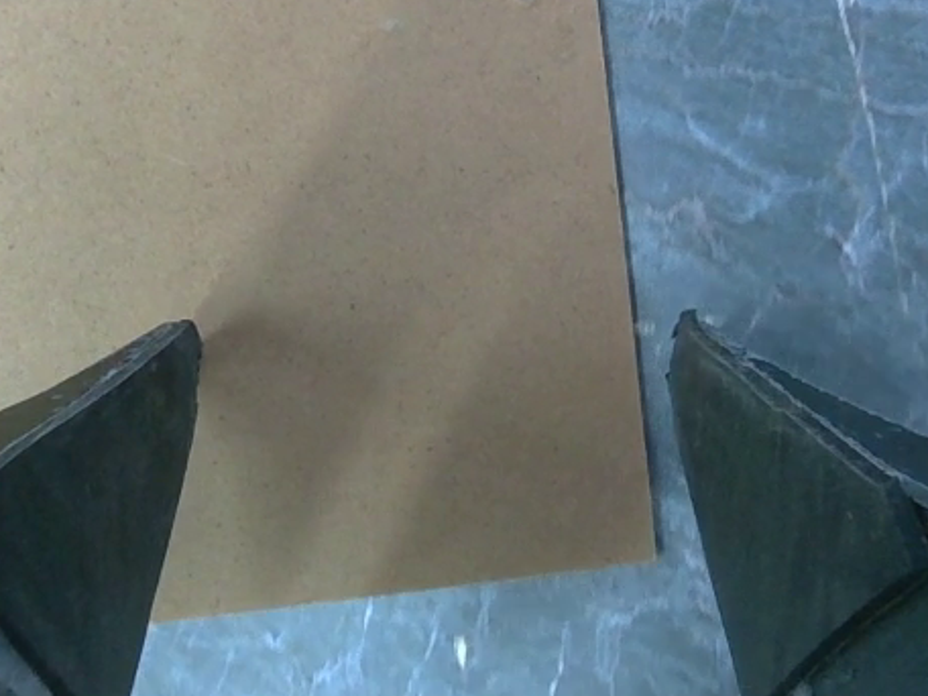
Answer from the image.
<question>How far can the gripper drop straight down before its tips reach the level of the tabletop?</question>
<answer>About 29 mm</answer>
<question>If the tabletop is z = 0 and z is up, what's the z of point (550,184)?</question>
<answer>About 0 mm</answer>
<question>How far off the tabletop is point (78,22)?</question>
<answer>About 15 mm</answer>
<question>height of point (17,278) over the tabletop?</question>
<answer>About 16 mm</answer>
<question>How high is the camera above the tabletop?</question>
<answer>About 167 mm</answer>
